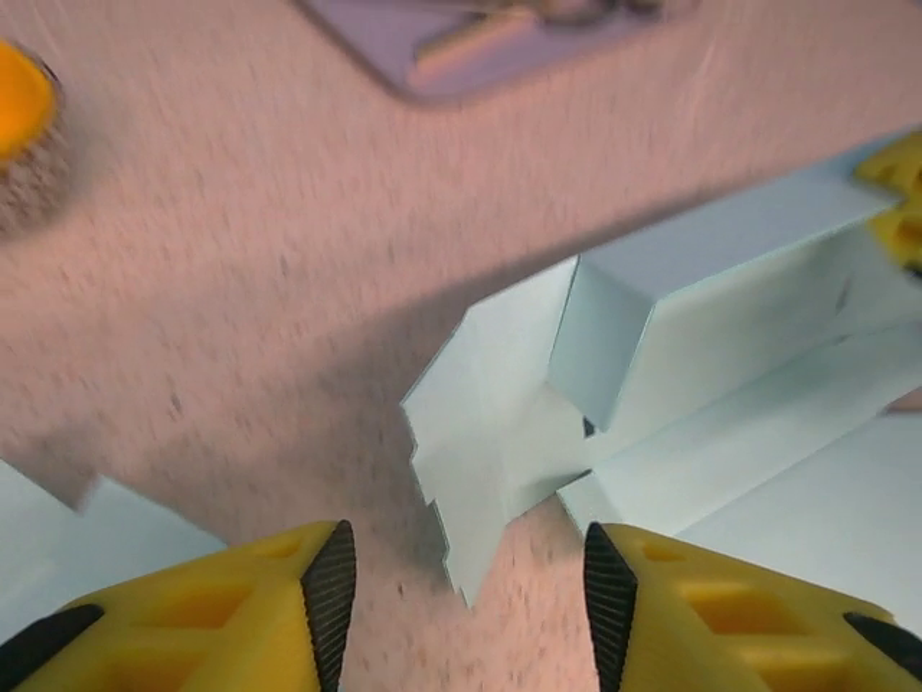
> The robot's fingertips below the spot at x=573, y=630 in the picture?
no
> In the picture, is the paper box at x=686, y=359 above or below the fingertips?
above
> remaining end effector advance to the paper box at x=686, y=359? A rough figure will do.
6 inches
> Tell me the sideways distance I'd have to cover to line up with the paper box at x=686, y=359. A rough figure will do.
right by 4 inches
